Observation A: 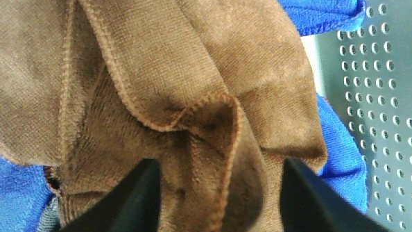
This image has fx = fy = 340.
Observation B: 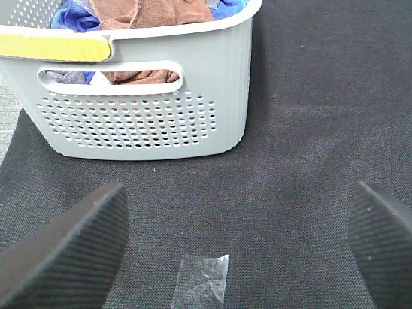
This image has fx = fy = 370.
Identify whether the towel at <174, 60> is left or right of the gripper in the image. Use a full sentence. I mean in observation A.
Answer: Relative to the end effector, the towel at <174, 60> falls on the left.
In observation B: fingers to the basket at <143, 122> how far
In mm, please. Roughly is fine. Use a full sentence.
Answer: The gap from the gripper tips to the basket at <143, 122> is around 263mm.
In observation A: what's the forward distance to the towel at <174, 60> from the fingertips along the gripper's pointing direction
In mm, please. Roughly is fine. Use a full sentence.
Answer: For the fingertips to be even with the towel at <174, 60>, the arm must advance 35mm.
